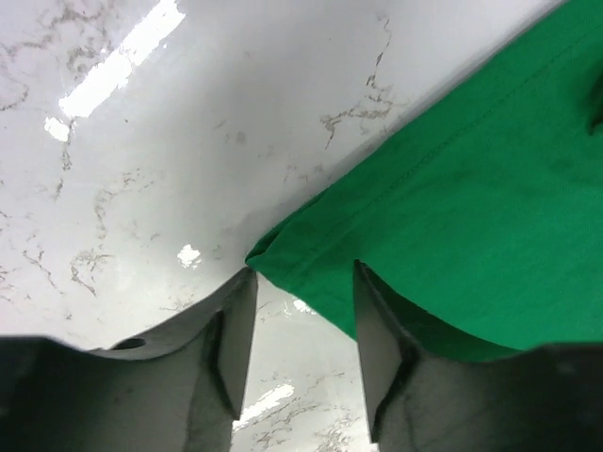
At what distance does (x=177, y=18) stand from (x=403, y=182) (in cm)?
9.2

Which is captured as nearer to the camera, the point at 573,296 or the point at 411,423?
the point at 411,423

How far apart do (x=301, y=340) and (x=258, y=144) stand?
98mm

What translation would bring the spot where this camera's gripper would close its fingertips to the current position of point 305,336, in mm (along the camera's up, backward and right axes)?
(-33, -26, 1)

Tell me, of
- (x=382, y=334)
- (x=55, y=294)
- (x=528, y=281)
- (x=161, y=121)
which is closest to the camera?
(x=382, y=334)

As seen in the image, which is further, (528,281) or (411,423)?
(528,281)

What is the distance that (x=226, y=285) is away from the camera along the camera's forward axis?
0.390 feet

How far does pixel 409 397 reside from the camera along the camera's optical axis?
0.07 m

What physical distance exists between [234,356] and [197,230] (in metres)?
0.05

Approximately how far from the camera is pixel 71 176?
0.392 feet

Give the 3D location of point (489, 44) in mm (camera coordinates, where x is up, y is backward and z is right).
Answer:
(60, -120, 60)

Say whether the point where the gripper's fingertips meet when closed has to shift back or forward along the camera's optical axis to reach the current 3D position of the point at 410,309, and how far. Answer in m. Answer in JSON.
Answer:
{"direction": "back", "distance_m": 0.053}

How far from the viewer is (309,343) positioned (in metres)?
0.18

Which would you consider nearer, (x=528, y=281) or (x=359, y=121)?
(x=359, y=121)

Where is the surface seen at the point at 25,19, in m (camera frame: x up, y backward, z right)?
(0.055, -0.097, -0.074)

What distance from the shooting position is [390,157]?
13.4 centimetres

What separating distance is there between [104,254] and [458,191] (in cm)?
13.8

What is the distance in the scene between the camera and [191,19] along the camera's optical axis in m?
0.10

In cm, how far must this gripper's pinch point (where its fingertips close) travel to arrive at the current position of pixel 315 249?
1.1

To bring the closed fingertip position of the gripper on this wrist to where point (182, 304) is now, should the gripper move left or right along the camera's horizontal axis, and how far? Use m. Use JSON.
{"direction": "left", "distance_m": 0.050}

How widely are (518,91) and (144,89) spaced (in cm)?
12.5

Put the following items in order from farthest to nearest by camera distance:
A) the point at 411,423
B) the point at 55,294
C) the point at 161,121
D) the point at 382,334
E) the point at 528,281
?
the point at 528,281, the point at 55,294, the point at 161,121, the point at 382,334, the point at 411,423

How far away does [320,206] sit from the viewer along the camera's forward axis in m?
0.14

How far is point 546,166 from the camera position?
0.484 feet

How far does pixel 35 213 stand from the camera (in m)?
0.12

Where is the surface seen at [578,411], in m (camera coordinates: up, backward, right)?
(-0.015, -0.030, 0.023)

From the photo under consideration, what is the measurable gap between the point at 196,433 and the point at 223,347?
0.02 meters
